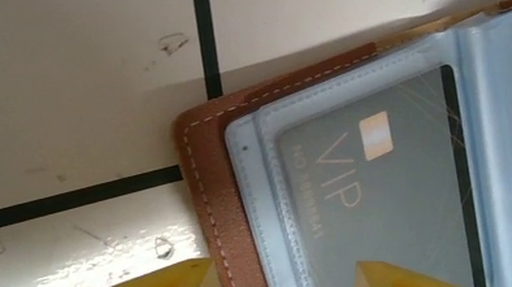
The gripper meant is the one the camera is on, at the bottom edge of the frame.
Prompt: Looking down from my wrist, is the credit cards at (385,187) off to my left?
(A) No (B) Yes
Response: A

Prompt: How far back from the lens is the credit cards at (385,187)?
(A) 3.1 in (B) 1.8 in (C) 5.3 in
Response: C

